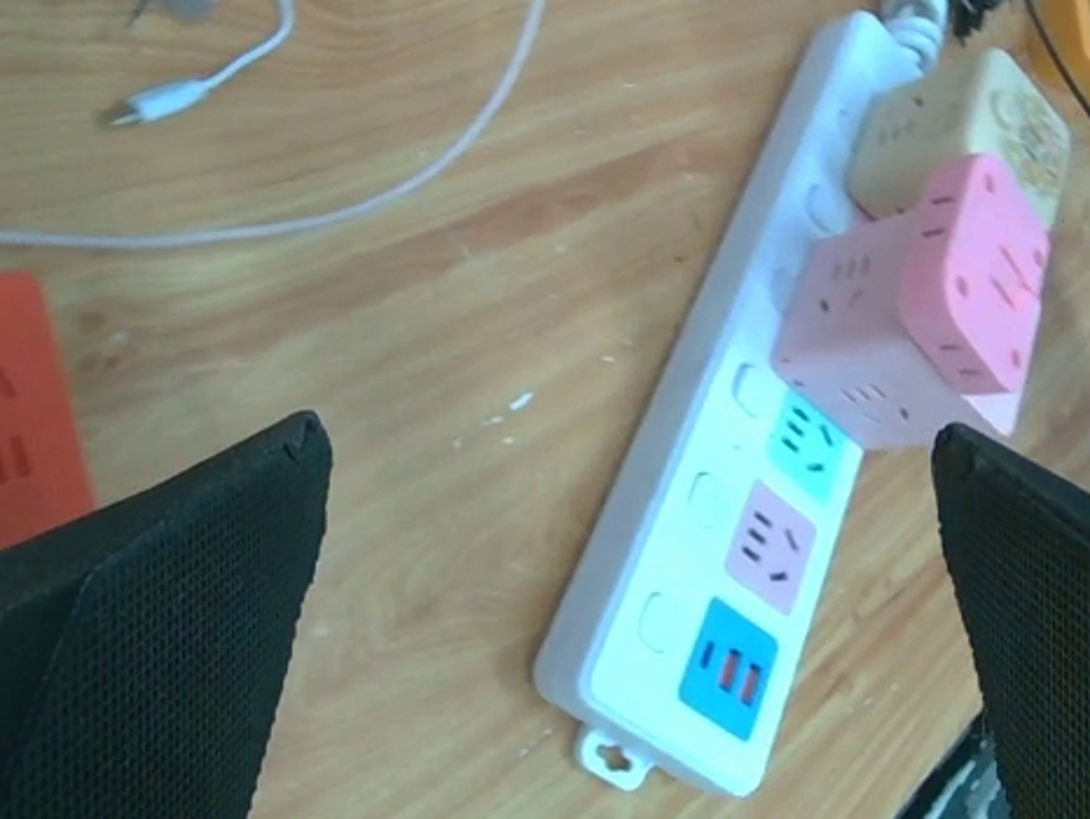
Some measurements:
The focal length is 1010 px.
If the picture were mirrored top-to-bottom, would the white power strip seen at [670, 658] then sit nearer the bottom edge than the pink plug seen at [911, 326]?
no
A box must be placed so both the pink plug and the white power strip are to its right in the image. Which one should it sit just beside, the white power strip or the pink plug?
the white power strip
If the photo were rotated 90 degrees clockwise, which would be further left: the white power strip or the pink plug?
the white power strip
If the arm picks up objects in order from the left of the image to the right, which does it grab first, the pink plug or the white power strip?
the white power strip
